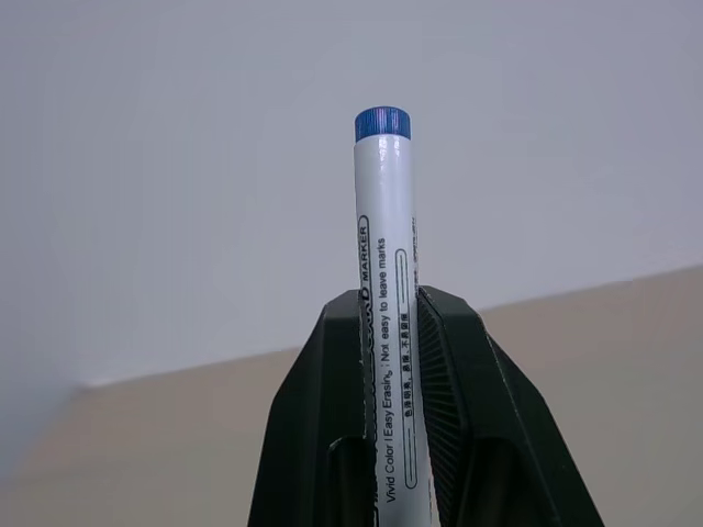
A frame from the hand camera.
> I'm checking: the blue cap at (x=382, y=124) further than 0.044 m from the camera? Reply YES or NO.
YES
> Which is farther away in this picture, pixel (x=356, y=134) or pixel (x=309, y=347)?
pixel (x=356, y=134)
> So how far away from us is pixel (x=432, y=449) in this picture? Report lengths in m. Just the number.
0.074
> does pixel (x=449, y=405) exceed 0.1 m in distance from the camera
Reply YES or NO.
NO
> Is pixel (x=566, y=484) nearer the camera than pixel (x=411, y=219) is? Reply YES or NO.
YES
